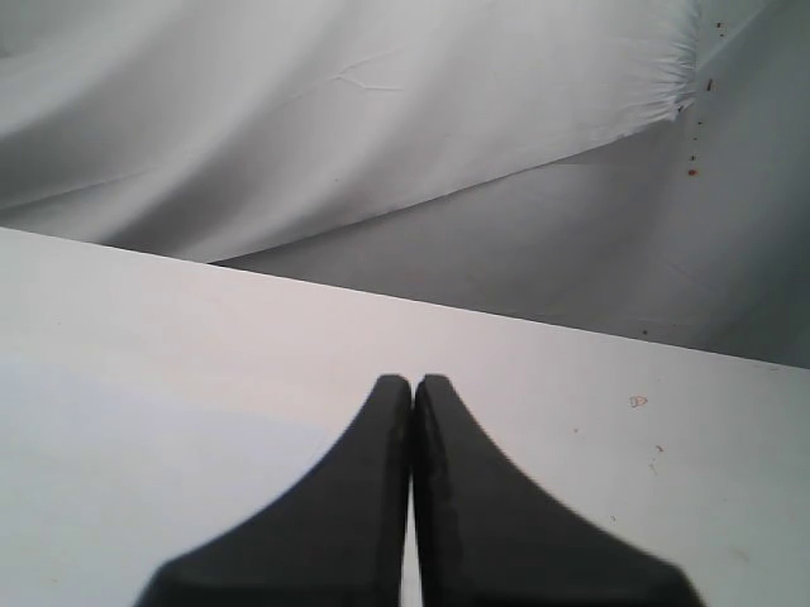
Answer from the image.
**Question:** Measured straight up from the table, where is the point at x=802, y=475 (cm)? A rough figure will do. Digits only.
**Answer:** 0

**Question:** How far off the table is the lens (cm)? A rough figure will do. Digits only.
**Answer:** 30

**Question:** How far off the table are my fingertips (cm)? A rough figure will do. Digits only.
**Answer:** 22

